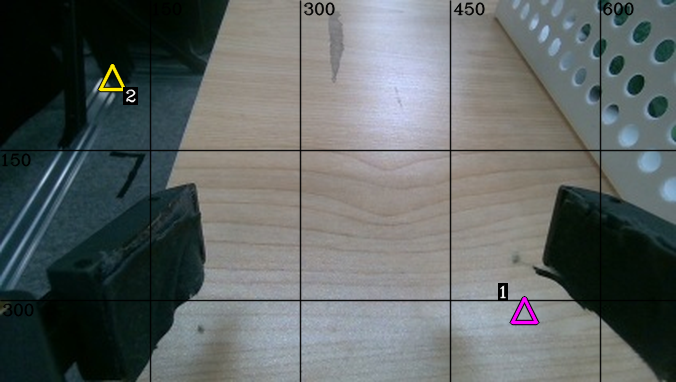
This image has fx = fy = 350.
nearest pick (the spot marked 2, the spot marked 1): spot marked 1
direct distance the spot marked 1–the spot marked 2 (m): 1.45
